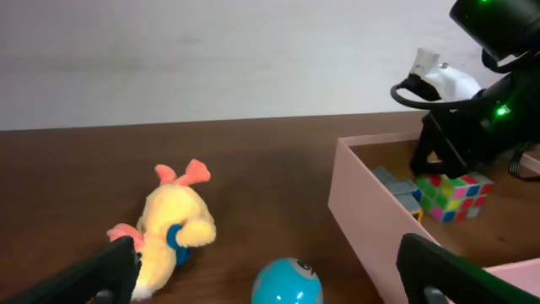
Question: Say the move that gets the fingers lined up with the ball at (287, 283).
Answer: In the plane at right angles to the fingers, the tool must move to align with the ball at (287, 283) by 1.3 cm right and 10.8 cm down.

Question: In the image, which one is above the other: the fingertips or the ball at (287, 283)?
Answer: The fingertips appear above the ball at (287, 283) in the image.

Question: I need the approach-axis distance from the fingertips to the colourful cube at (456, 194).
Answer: In the pointing direction, the distance still to close between the jaws and the colourful cube at (456, 194) is 19.4 cm.

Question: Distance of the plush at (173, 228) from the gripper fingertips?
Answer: The distance separating the plush at (173, 228) from the fingertips is 19.8 cm.

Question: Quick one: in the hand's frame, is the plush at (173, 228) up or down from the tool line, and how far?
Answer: The gripper's vertical error to the plush at (173, 228), expressed in its own frame, is 11.0 cm down.

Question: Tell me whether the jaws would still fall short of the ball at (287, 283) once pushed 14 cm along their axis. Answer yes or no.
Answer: no

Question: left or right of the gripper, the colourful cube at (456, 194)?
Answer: To line up with the colourful cube at (456, 194), the gripper must shift right.

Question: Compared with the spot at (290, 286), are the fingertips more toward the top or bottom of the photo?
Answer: The fingertips are closer to the top edge than the spot at (290, 286).

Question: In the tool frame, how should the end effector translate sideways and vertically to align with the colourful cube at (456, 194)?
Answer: The sideways and vertical offset from the gripper's axis to the colourful cube at (456, 194) is 21.7 cm right and 11.2 cm down.

